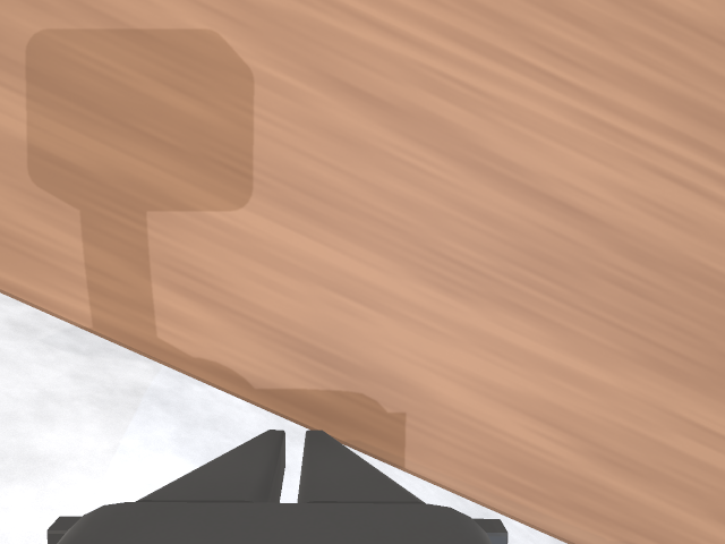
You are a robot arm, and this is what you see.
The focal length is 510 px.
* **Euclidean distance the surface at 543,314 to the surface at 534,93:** 7.2 cm.
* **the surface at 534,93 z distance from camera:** 16.6 cm.
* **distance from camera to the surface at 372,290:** 16.8 cm.
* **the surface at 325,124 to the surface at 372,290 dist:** 5.6 cm.
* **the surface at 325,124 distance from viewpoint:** 16.2 cm.
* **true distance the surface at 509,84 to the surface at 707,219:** 7.9 cm.
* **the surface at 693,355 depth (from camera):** 17.8 cm.
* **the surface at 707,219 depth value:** 17.4 cm.
